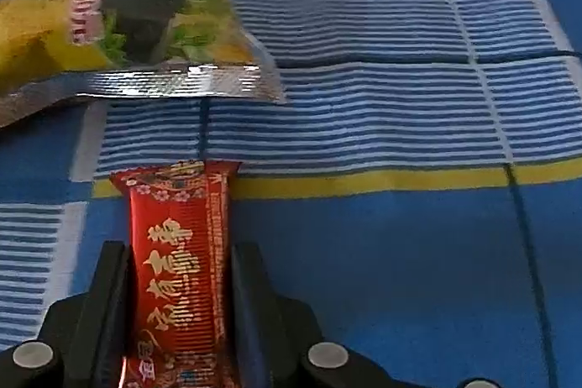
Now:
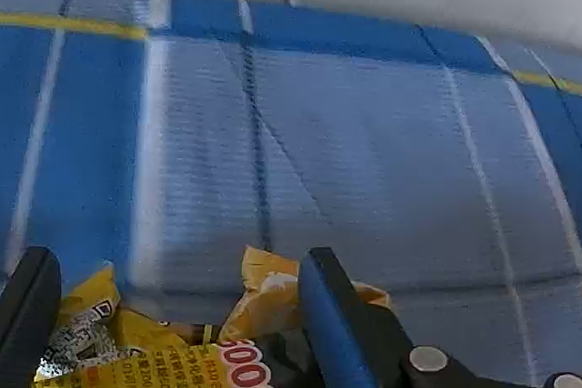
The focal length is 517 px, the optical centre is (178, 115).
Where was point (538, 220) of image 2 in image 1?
[509, 9]
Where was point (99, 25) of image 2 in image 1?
out of view
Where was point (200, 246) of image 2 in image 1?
hidden
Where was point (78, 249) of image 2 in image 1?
hidden
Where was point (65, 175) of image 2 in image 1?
hidden
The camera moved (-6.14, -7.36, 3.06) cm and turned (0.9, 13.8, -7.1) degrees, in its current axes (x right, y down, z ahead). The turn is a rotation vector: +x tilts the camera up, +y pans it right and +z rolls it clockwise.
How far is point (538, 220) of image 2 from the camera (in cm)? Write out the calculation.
Match in image 1: (509, 9)
Lens distortion: too large to triangulate
Depth by eye ≈ 18.4 cm
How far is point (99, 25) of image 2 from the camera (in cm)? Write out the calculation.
Match in image 1: out of view, so can't triangulate
Depth by eye ≈ 22.7 cm
